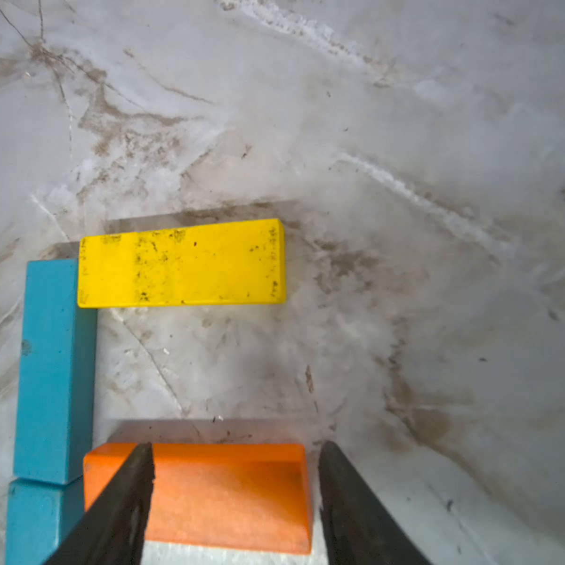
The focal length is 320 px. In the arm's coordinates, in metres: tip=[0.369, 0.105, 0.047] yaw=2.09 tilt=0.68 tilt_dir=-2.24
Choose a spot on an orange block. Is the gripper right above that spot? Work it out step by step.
Orange block: pixel (211, 499)
Where the gripper would land: (261, 430)
Error right in the picture ≈ -0.015 m
Error up in the picture ≈ -0.019 m
Picture right, in the arm's axes = (cos(yaw), sin(yaw)) = (cos(2.09), sin(2.09)) = (-0.496, 0.868)
Picture up, in the arm's axes = (-sin(yaw), cos(yaw)) = (-0.868, -0.496)
Move = error right × picture right + error up × picture up = -0.015 × (-0.496, 0.868) + (-0.019) × (-0.868, -0.496) = (0.024, -0.004) m
New position = tip + move = (0.369, 0.105) + (0.024, -0.004) = (0.393, 0.101) m
Distance to move = √(0.024² + (-0.004)²) = 0.024 m
Lined up (within 0.02 m)? 0.024 ≥ 0.02, so no
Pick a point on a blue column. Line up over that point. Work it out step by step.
Blue column: pixel (55, 366)
Where the gripper would land: (261, 430)
Error right in the picture ≈ -0.087 m
Error up in the picture ≈ 0.022 m
Picture right, in the arm's axes = (cos(yaw), sin(yaw)) = (cos(2.09), sin(2.09)) = (-0.496, 0.868)
Picture up, in the arm's axes = (-sin(yaw), cos(yaw)) = (-0.868, -0.496)
Move = error right × picture right + error up × picture up = -0.087 × (-0.496, 0.868) + 0.022 × (-0.868, -0.496) = (0.024, -0.086) m
New position = tip + move = (0.369, 0.105) + (0.024, -0.086) = (0.393, 0.019) m
Distance to move = √(0.024² + (-0.086)²) = 0.089 m
Lined up to begin with (within 0.02 m)? 0.089 ≥ 0.02, so no
